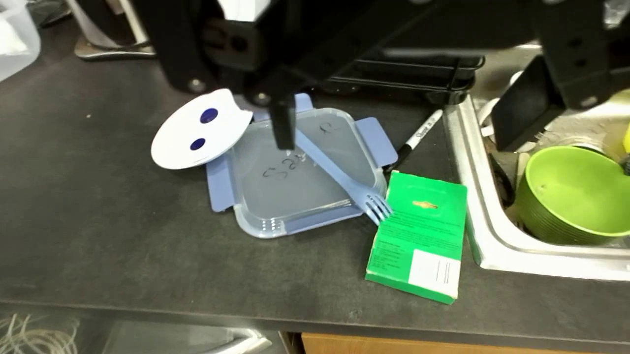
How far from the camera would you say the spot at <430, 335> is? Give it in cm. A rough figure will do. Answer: about 27 cm
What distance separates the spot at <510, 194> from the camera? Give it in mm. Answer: about 342 mm
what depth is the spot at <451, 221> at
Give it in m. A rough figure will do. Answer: about 0.30 m
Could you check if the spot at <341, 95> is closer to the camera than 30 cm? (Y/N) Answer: N
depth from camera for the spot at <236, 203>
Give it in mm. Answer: about 332 mm
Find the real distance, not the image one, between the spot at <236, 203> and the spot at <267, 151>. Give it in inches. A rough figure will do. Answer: about 3 in
